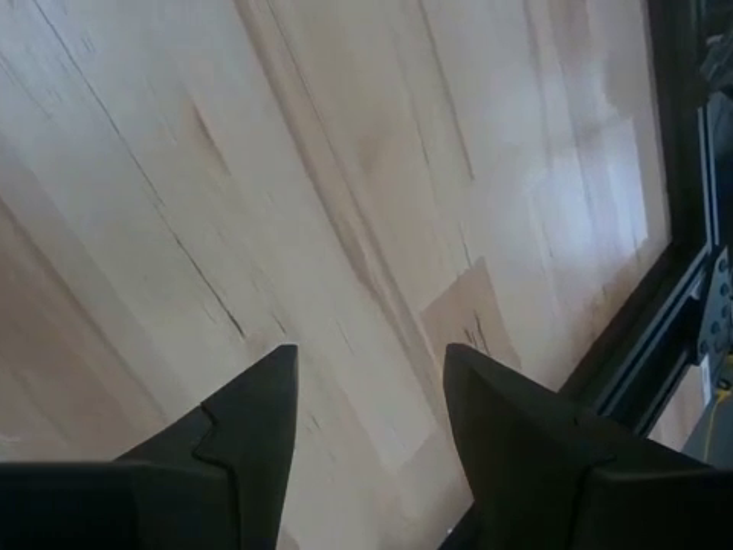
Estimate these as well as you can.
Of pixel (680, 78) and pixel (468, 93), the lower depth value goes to pixel (468, 93).
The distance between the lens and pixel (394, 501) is 21 cm.
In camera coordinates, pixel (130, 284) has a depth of 13 cm.
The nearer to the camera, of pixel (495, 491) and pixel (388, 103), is pixel (495, 491).
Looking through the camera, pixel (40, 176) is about 11 cm away.
